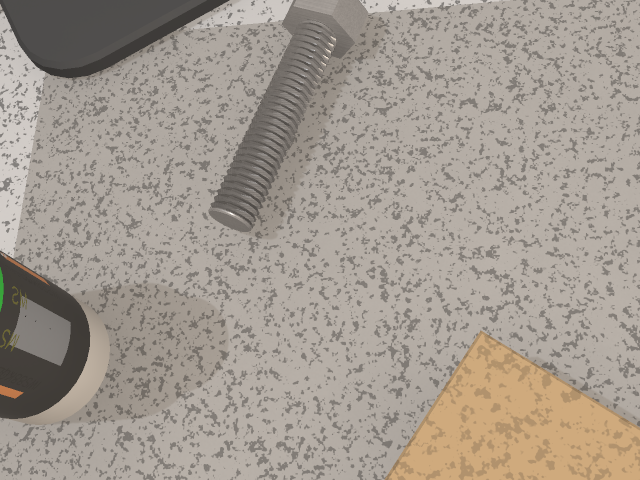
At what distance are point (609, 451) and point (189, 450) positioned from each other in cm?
12.3

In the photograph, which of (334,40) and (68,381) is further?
(334,40)

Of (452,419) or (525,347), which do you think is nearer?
(452,419)

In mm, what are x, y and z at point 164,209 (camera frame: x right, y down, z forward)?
(-55, -11, 259)

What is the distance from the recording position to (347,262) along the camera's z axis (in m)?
0.241

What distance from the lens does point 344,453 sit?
0.220 meters

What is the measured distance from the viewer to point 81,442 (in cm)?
23.3

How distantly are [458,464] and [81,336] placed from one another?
0.391 feet

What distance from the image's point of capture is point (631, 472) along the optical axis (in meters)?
0.169

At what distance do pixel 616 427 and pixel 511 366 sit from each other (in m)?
0.027

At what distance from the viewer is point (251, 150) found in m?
0.241

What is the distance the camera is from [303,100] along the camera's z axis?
0.251 m

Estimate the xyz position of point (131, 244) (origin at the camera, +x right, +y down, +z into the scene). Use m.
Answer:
(-0.066, 0.002, 0.256)

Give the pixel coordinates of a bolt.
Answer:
(285,104)

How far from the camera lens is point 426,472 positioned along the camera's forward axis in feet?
0.577

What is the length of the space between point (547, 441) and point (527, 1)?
0.165 meters

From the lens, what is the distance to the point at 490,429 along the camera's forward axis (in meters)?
0.177

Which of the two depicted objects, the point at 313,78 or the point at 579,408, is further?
the point at 313,78
